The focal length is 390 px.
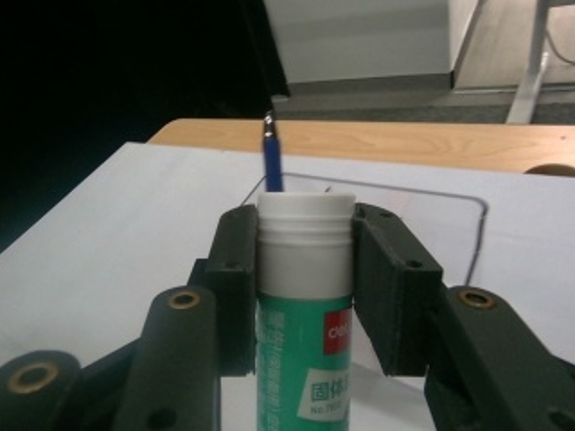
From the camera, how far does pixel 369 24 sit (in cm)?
160.5

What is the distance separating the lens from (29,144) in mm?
1038

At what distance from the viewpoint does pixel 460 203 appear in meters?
0.321

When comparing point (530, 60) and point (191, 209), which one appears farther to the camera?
point (530, 60)

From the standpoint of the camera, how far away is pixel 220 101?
60.16 inches

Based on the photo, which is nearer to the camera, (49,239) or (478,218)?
(478,218)

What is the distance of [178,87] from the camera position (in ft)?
4.859

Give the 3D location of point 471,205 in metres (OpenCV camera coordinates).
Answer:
(0.145, -0.008, 0.315)

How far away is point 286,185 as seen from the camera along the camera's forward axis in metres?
0.404

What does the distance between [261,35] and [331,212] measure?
1.891 meters

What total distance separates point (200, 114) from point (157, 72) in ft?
0.801

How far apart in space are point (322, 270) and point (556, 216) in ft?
0.888

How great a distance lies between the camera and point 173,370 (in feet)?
0.174

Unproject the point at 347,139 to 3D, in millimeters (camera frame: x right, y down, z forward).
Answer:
(71, -91, 468)

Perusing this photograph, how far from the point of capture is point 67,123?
1128 mm

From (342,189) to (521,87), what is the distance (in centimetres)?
138.6

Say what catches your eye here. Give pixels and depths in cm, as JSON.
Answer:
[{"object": "green-and-white cylindrical glue stick", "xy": [304, 304], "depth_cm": 8.7}]

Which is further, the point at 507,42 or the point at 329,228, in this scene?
the point at 507,42
